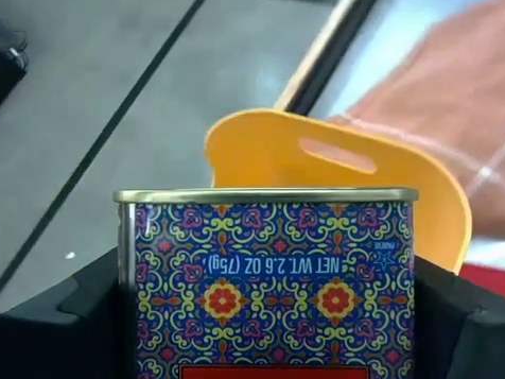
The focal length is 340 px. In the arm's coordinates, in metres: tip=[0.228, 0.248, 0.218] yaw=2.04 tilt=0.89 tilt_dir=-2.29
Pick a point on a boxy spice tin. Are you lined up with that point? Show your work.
Boxy spice tin: at (268, 278)
Going straight down, the gripper lands at: (255, 251)
Offset right in the image: about 0.015 m
Offset up in the image: about -0.017 m
Image right, in the arm's axes = (cos(yaw), sin(yaw)) = (cos(2.04), sin(2.04)) = (-0.452, 0.892)
Image up, in the arm's axes = (-sin(yaw), cos(yaw)) = (-0.892, -0.452)
Move = offset right * image right + offset up * image up = 0.015 * (-0.452, 0.892) + (-0.017) * (-0.892, -0.452) = (0.008, 0.021) m
New position = tip + move = (0.228, 0.248) + (0.008, 0.021) = (0.236, 0.269) m
Distance to move = sqrt(0.008^2 + 0.021^2) = 0.022 m
Lined up (within 0.02 m)? 0.022 >= 0.02, so no
